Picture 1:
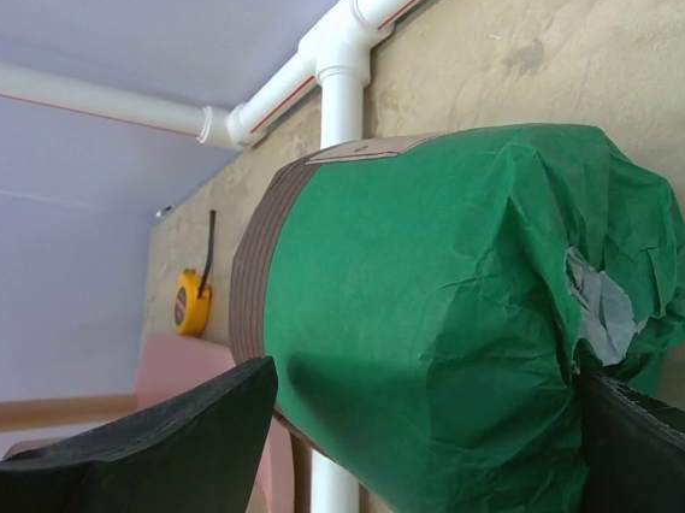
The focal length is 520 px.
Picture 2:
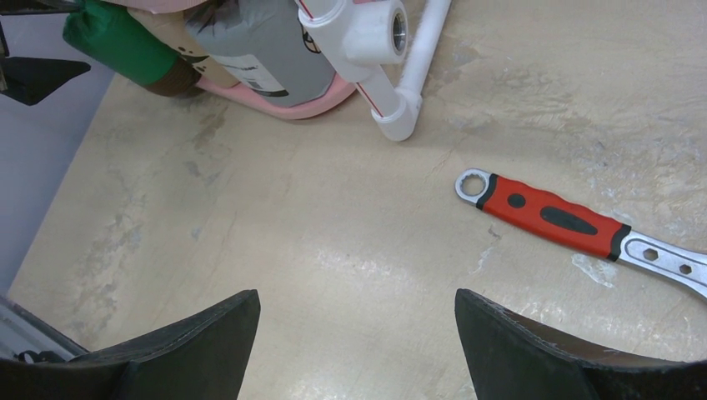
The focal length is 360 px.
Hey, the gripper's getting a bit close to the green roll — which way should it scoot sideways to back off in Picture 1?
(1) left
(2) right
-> (1)
